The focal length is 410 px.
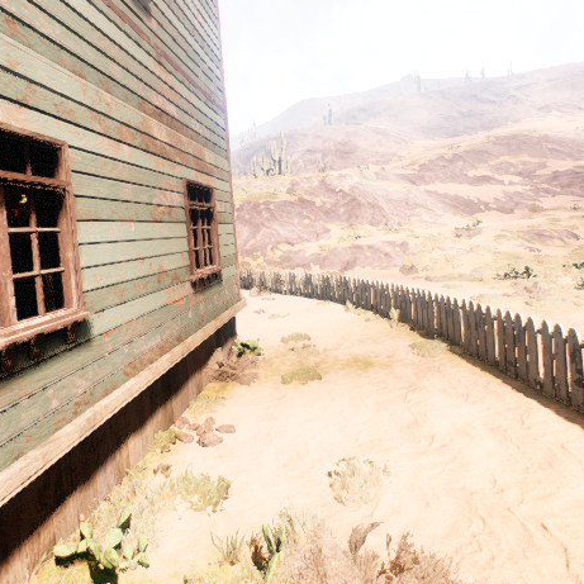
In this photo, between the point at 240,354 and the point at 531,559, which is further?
the point at 240,354

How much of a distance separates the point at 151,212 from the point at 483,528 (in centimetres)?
445

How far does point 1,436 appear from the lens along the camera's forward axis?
263cm

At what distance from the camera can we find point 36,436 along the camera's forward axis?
2939 mm

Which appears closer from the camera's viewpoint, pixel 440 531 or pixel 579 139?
pixel 440 531

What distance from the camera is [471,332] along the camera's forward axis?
764 centimetres

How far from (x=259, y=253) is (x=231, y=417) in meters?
20.3

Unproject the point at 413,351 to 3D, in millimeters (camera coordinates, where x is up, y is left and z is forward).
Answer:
(-1078, -2267, 8099)

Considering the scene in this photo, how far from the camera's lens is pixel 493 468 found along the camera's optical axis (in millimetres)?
4377

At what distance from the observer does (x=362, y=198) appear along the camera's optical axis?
31614mm

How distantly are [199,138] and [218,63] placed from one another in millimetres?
2366

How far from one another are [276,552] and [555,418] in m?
4.03

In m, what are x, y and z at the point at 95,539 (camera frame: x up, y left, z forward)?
(-1.98, 1.61, 3.38)

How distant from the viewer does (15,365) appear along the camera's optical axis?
2.73 meters

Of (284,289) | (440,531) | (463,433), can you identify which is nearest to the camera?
(440,531)

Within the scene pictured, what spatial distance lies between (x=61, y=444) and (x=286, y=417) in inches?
122

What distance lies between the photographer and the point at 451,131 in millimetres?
69736

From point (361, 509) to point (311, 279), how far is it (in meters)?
11.2

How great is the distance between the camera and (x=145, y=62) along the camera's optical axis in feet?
15.2

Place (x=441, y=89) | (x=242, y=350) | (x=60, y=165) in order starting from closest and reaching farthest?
(x=60, y=165)
(x=242, y=350)
(x=441, y=89)

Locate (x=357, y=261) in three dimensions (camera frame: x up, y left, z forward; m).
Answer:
(1.77, -3.48, 22.37)

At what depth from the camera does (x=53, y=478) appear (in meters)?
3.28

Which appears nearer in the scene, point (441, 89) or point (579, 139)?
point (579, 139)
